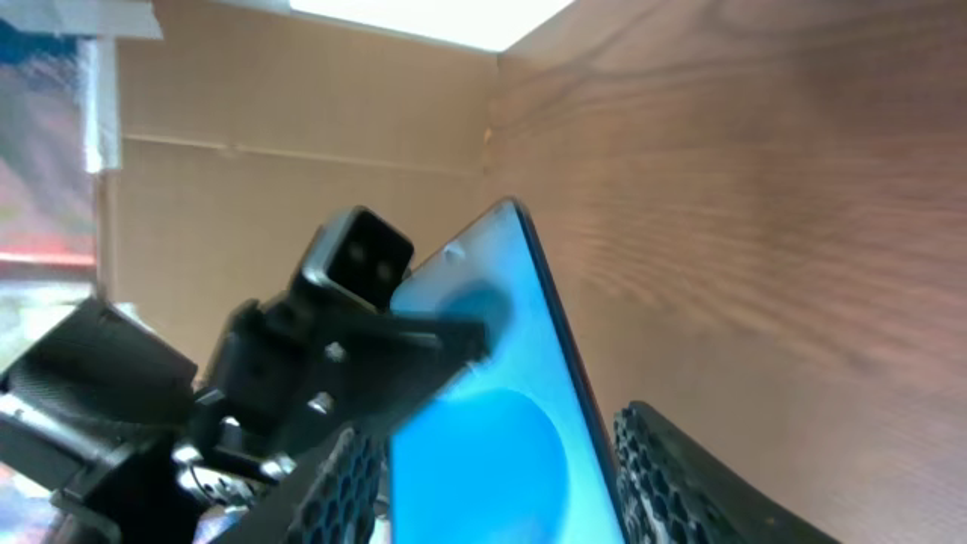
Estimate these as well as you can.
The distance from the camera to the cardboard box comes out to 75.1cm.
